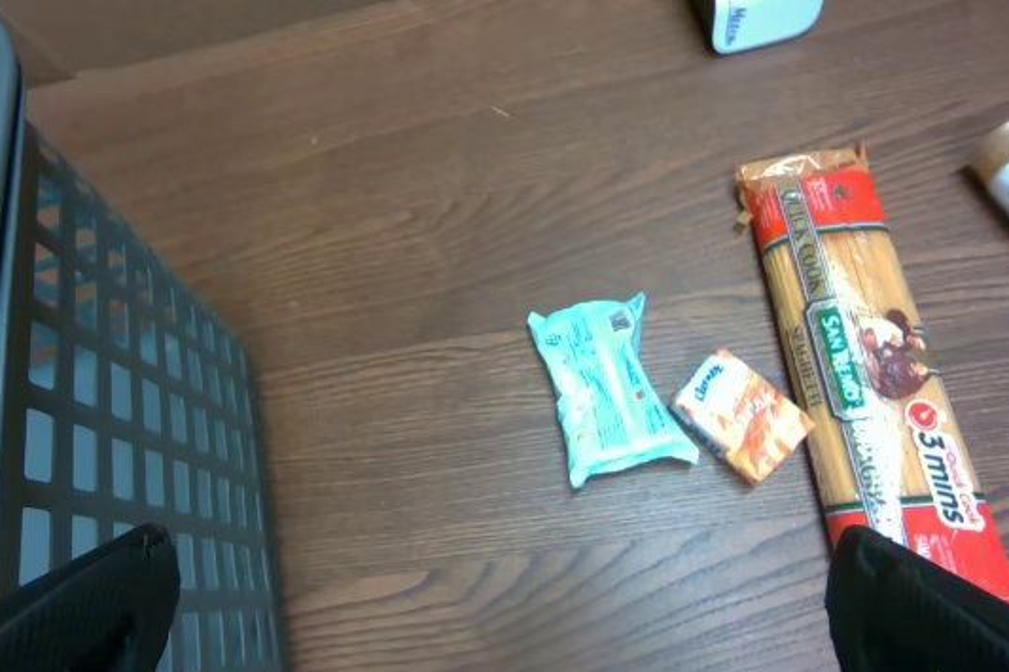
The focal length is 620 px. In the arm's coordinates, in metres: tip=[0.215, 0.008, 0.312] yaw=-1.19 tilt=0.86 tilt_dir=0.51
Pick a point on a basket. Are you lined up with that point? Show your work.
Basket: pixel (55, 379)
Going straight down, the gripper lands at: (562, 586)
Offset right in the image ≈ -0.181 m
Offset up in the image ≈ 0.067 m
Image right, in the arm's axes = (cos(yaw), sin(yaw)) = (cos(-1.19), sin(-1.19)) = (0.372, -0.928)
Image up, in the arm's axes = (-sin(yaw), cos(yaw)) = (0.928, 0.372)
Move = offset right × image right + offset up × image up = -0.181 × (0.372, -0.928) + 0.067 × (0.928, 0.372) = (-0.005, 0.193) m
Goal = tip + move = (0.215, 0.008) + (-0.005, 0.193) = (0.210, 0.201) m
Distance to move = √((-0.005)² + 0.193²) = 0.193 m
Lined up (within 0.02 m)? 0.193 ≥ 0.02, so no
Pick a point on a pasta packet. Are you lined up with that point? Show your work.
Pasta packet: pixel (860, 360)
Going straight down, the gripper lands at: (562, 586)
Offset right in the image ≈ 0.189 m
Offset up in the image ≈ 0.131 m
Image right, in the arm's axes = (cos(yaw), sin(yaw)) = (cos(-1.19), sin(-1.19)) = (0.372, -0.928)
Image up, in the arm's axes = (-sin(yaw), cos(yaw)) = (0.928, 0.372)
Move = offset right × image right + offset up × image up = 0.189 × (0.372, -0.928) + 0.131 × (0.928, 0.372) = (0.192, -0.127) m
Goal = tip + move = (0.215, 0.008) + (0.192, -0.127) = (0.407, -0.119) m
Distance to move = √(0.192² + (-0.127)²) = 0.230 m
Lined up (within 0.02 m)? 0.230 ≥ 0.02, so no
